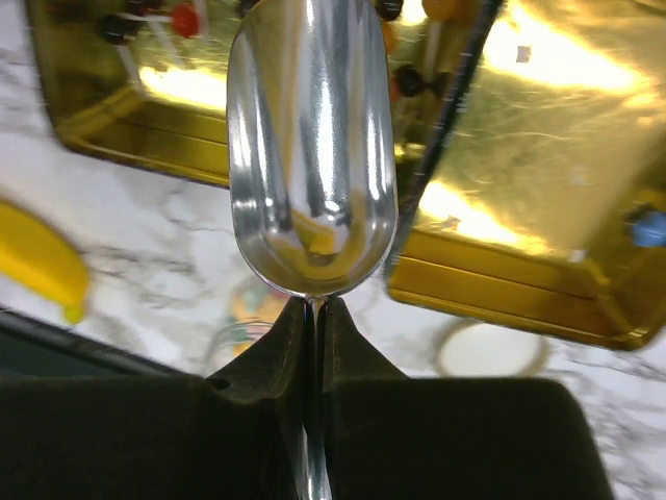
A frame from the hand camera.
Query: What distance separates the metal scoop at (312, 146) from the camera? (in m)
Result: 0.121 meters
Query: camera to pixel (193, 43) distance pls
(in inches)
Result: 8.0 inches
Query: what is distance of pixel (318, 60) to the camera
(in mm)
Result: 114 millimeters
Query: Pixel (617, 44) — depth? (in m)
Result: 0.199 meters
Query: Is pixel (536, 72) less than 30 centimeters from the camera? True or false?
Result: true
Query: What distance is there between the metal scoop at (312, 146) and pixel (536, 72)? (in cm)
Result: 15.2 centimeters
